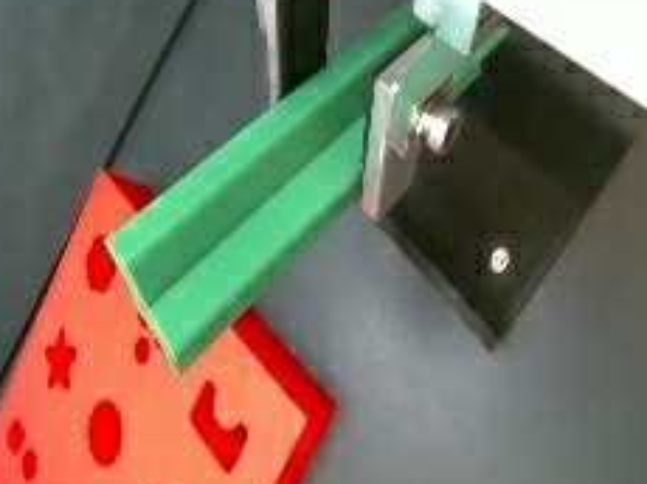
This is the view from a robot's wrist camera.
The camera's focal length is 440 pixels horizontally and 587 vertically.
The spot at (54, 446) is 5.0 cm above the table.
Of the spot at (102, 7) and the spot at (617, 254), the spot at (102, 7) is higher.
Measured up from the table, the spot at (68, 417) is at 5.0 cm.
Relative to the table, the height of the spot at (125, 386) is 5.0 cm.
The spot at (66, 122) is 4.0 cm above the table.
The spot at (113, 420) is 2.9 cm above the table.
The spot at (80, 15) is 5.8 cm above the table.
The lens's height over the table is 29.4 cm.
